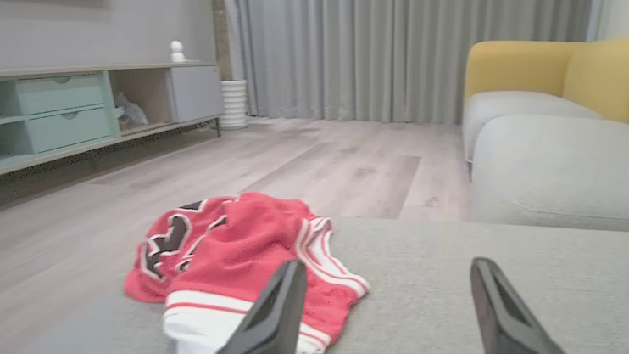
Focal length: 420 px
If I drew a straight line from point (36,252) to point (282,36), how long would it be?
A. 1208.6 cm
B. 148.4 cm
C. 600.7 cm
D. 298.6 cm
D. 298.6 cm
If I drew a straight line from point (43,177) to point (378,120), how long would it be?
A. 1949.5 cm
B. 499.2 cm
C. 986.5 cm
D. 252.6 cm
D. 252.6 cm
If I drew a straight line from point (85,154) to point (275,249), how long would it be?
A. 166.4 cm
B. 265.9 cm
B. 265.9 cm
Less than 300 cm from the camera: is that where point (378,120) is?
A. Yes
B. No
B. No
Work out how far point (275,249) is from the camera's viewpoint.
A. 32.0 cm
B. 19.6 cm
A. 32.0 cm
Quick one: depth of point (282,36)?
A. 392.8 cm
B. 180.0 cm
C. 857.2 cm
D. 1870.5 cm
A. 392.8 cm
